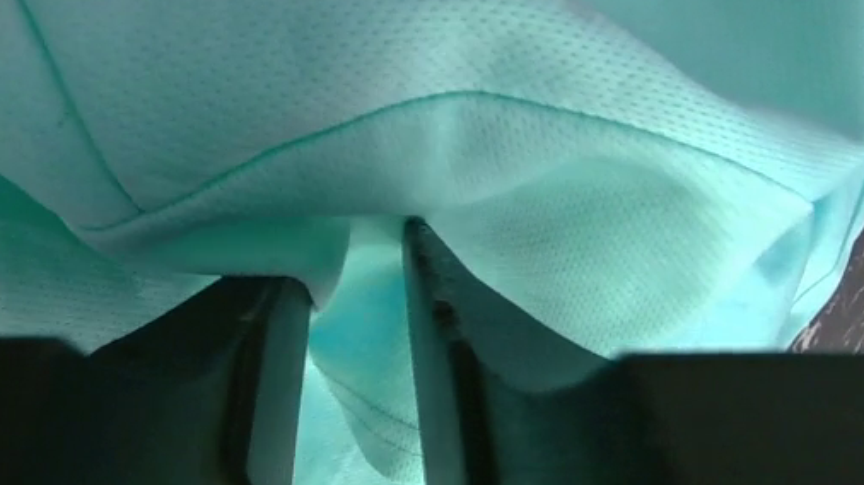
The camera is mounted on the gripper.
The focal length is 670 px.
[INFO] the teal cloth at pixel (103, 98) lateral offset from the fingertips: 0.04 m left.
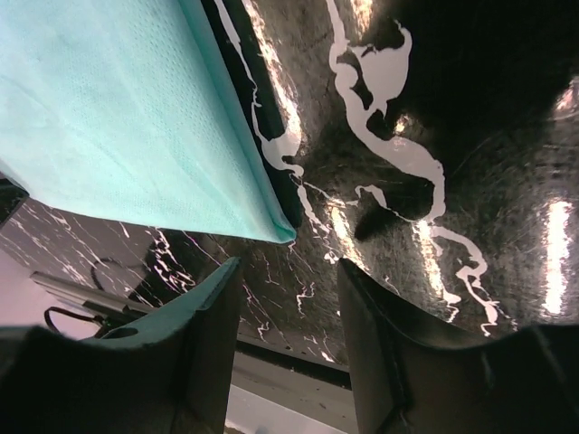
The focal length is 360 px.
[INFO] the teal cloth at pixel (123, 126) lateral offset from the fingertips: 0.06 m left.
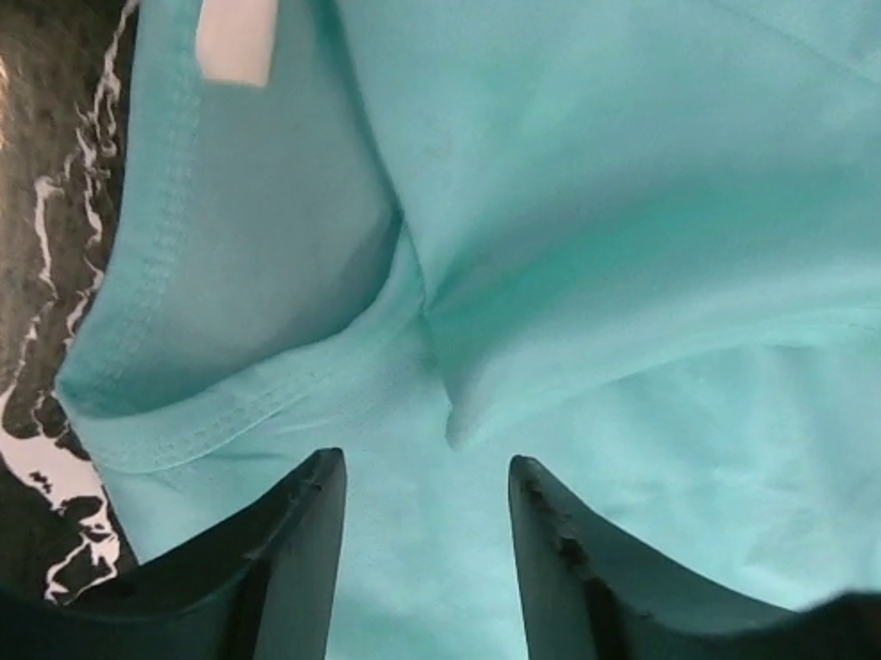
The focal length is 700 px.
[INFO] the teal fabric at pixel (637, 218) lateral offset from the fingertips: 0.05 m right.
